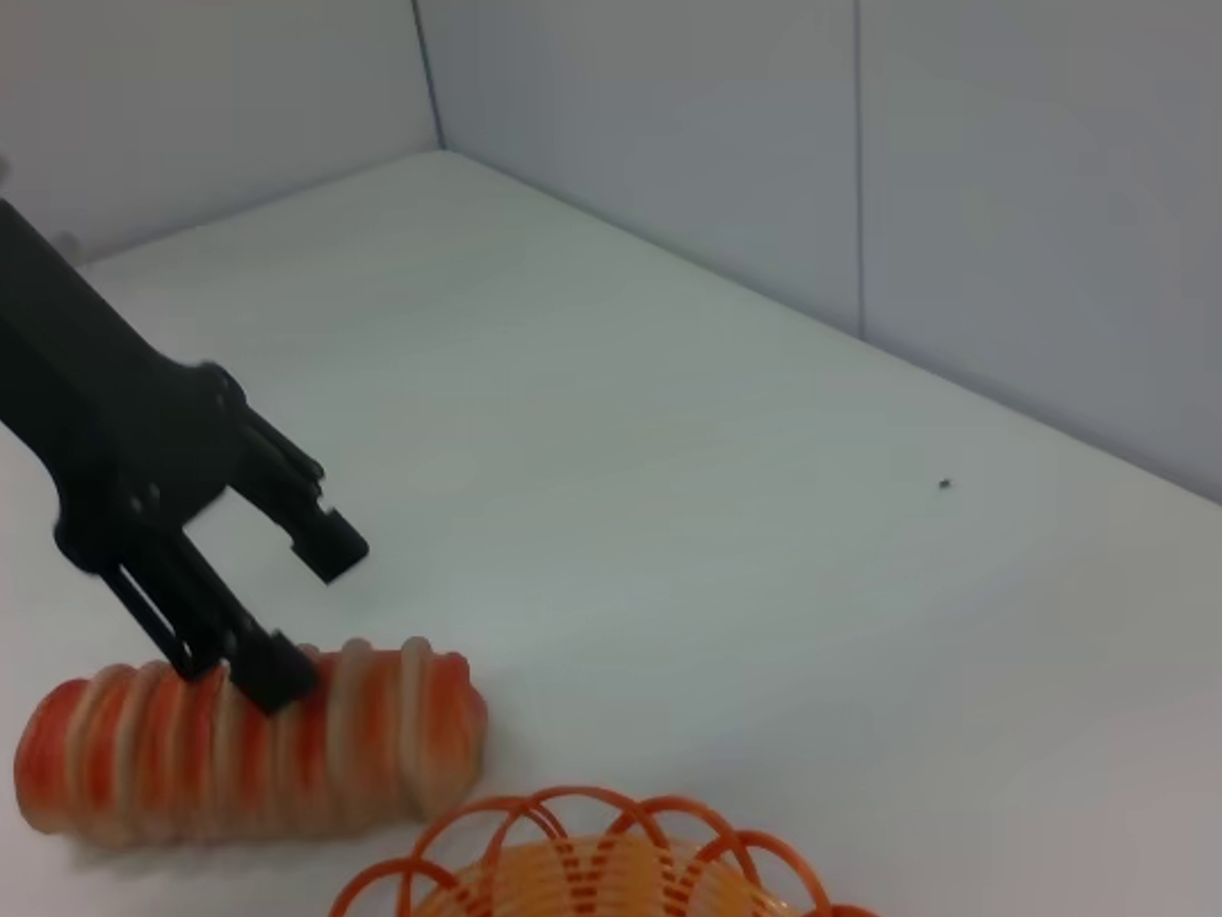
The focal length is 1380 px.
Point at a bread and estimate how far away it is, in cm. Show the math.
Location: (231, 742)
Edge pixels: (15, 773), (486, 724)
Apparent size = √((486 - 15)² + (773 - 724)²) = 474 px
Real size ≈ 15.6 cm
Distance = focal length × real size / apparent size = 1380 × 15.6 / 474 = 45.4 cm
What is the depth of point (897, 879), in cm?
40.9
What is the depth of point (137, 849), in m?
0.48
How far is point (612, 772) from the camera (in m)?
0.46
